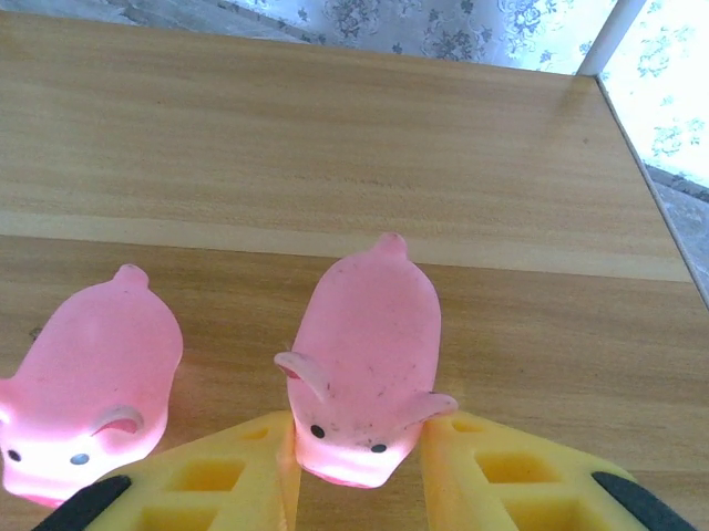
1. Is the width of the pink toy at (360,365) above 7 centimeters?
no
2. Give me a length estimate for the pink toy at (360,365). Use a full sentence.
At full length, the pink toy at (360,365) measures close to 44 millimeters.
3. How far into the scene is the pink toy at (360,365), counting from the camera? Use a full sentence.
In camera coordinates, the pink toy at (360,365) has a depth of 80 millimeters.
